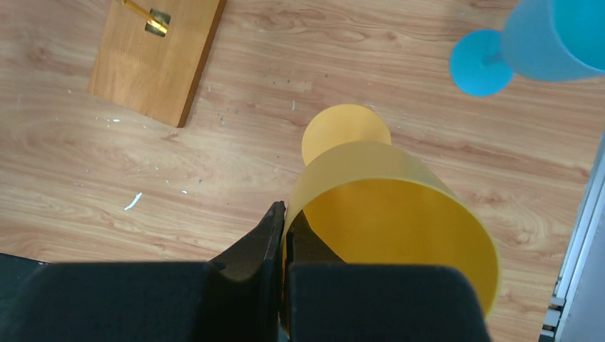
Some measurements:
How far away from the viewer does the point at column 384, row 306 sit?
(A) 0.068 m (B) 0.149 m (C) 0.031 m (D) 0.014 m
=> (C) 0.031 m
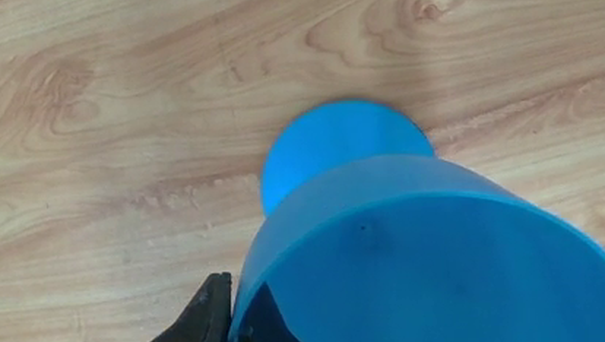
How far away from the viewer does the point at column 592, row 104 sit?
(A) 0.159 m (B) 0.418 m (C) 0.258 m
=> (C) 0.258 m
